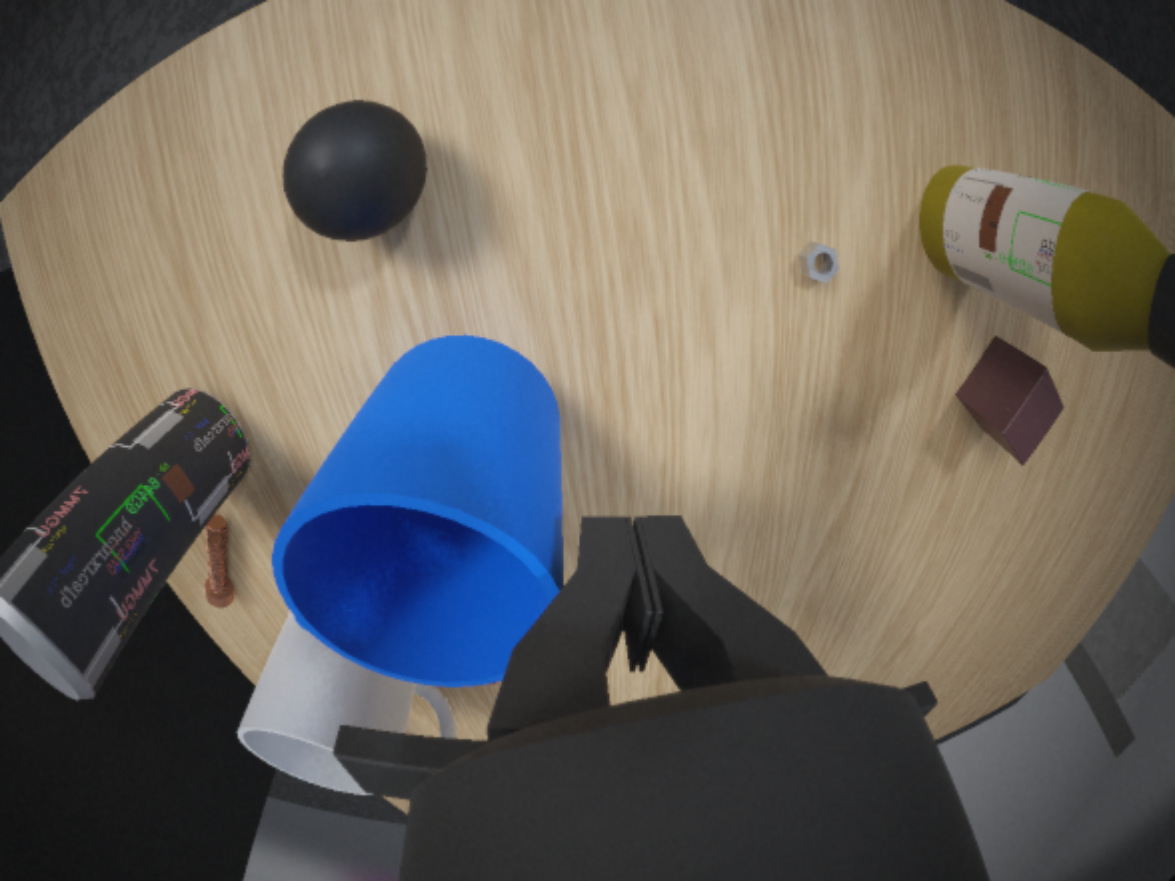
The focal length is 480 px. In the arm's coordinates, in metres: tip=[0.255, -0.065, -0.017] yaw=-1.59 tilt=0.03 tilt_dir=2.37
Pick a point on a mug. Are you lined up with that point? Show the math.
Mug: at (422, 566)
Where the gripper would land: (599, 398)
Gap right in the picture: about -0.061 m
Gap up in the picture: about -0.044 m
Picture right, in the arm's axes = (cos(yaw), sin(yaw)) = (cos(-1.59), sin(-1.59)) = (-0.019, -1.000)
Picture up, in the arm's axes = (-sin(yaw), cos(yaw)) = (1.000, -0.019)
Move = gap right * picture right + gap up * picture up = -0.061 * (-0.019, -1.000) + (-0.044) * (1.000, -0.019) = (-0.043, 0.062) m
New position = tip + move = (0.255, -0.065) + (-0.043, 0.062) = (0.212, -0.003) m
Distance to move = sqrt((-0.043)^2 + 0.062^2) = 0.075 m
Lined up (within 0.02 m)? 0.075 >= 0.02, so no
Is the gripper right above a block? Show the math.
Block: at (1012, 398)
Where the gripper would land: (599, 398)
Gap right in the picture: about 0.184 m
Gap up in the picture: about 0.026 m
Picture right, in the arm's axes = (cos(yaw), sin(yaw)) = (cos(-1.59), sin(-1.59)) = (-0.019, -1.000)
Picture up, in the arm's axes = (-sin(yaw), cos(yaw)) = (1.000, -0.019)
Move = gap right * picture right + gap up * picture up = 0.184 * (-0.019, -1.000) + 0.026 * (1.000, -0.019) = (0.023, -0.184) m
New position = tip + move = (0.255, -0.065) + (0.023, -0.184) = (0.278, -0.249) m
Distance to move = sqrt(0.023^2 + (-0.184)^2) = 0.185 m
Lined up (within 0.02 m)? 0.185 >= 0.02, so no
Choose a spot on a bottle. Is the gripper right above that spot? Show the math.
Bottle: at (1026, 268)
Where the gripper would land: (599, 398)
Gap right in the picture: about 0.125 m
Gap up in the picture: about 0.080 m
Picture right, in the arm's axes = (cos(yaw), sin(yaw)) = (cos(-1.59), sin(-1.59)) = (-0.019, -1.000)
Picture up, in the arm's axes = (-sin(yaw), cos(yaw)) = (1.000, -0.019)
Move = gap right * picture right + gap up * picture up = 0.125 * (-0.019, -1.000) + 0.080 * (1.000, -0.019) = (0.078, -0.127) m
New position = tip + move = (0.255, -0.065) + (0.078, -0.127) = (0.333, -0.192) m
Distance to move = sqrt(0.078^2 + (-0.127)^2) = 0.149 m
Lined up (within 0.02 m)? 0.149 >= 0.02, so no
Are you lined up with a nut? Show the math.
Nut: at (824, 268)
Where the gripper would land: (599, 398)
Gap right in the picture: about 0.080 m
Gap up in the picture: about 0.058 m
Picture right, in the arm's axes = (cos(yaw), sin(yaw)) = (cos(-1.59), sin(-1.59)) = (-0.019, -1.000)
Picture up, in the arm's axes = (-sin(yaw), cos(yaw)) = (1.000, -0.019)
Move = gap right * picture right + gap up * picture up = 0.080 * (-0.019, -1.000) + 0.058 * (1.000, -0.019) = (0.056, -0.081) m
New position = tip + move = (0.255, -0.065) + (0.056, -0.081) = (0.311, -0.146) m
Distance to move = sqrt(0.056^2 + (-0.081)^2) = 0.098 m
Lined up (within 0.02 m)? 0.098 >= 0.02, so no
